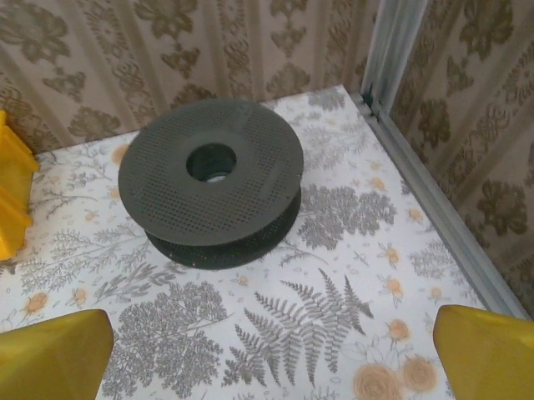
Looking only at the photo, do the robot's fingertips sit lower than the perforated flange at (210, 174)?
Yes
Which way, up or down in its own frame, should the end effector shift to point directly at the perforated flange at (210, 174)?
Down
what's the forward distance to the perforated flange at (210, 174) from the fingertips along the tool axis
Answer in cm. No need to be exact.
30 cm
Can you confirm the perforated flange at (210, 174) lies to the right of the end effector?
No
